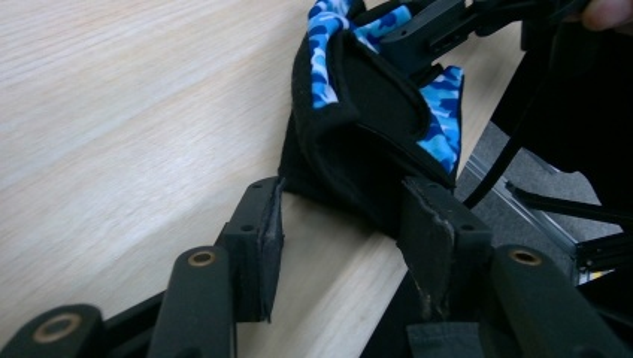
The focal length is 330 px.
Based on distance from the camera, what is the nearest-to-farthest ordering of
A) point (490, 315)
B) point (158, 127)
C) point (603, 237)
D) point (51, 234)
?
1. point (490, 315)
2. point (51, 234)
3. point (158, 127)
4. point (603, 237)

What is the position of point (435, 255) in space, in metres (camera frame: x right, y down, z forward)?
(0.027, 0.017, 0.074)

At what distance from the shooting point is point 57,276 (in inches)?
3.32

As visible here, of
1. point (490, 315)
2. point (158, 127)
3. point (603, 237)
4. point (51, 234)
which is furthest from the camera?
point (603, 237)

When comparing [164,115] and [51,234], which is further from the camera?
[164,115]

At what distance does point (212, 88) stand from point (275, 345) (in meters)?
0.095

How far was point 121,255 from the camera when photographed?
0.092 m

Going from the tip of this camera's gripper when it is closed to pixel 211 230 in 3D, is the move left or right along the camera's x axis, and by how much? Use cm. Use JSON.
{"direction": "left", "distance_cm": 4.3}

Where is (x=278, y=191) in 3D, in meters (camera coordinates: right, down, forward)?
(-0.011, 0.004, 0.093)

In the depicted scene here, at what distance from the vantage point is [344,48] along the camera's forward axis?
0.112 meters

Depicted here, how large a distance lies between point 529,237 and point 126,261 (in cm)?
133.6

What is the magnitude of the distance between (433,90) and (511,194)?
1257 millimetres

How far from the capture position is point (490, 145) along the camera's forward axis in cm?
126.0

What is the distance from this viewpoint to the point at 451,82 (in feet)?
0.501

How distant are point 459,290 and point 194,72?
0.118 m

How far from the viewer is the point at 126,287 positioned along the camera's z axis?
0.292 ft

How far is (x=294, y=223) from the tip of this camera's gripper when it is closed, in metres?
0.019

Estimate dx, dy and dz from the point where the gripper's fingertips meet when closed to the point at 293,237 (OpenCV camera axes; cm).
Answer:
(-1.8, 1.3, 0.0)

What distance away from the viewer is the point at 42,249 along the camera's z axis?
0.086m

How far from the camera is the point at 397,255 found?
127 mm

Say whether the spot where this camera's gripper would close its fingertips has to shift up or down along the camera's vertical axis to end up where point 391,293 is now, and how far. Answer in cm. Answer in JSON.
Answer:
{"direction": "down", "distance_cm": 3.4}

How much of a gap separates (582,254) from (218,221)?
4.735 ft

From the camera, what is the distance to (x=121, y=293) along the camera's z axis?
88mm

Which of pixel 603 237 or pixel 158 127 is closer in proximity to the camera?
pixel 158 127

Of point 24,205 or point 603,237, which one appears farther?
point 603,237

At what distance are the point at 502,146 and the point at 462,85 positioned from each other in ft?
4.318

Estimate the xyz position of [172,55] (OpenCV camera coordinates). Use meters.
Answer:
(-0.057, -0.049, 0.127)
